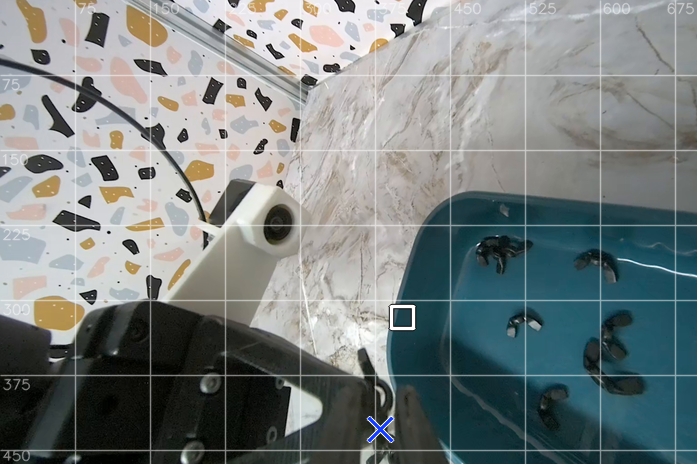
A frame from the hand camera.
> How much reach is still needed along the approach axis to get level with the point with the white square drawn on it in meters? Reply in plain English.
The point with the white square drawn on it is 0.138 m ahead.
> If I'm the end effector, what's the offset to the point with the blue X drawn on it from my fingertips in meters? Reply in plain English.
0.000 m to the right, 0.007 m down and 0.003 m back to reach the point with the blue X drawn on it.
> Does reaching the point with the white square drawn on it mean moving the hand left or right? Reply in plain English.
Right, judging by the image.
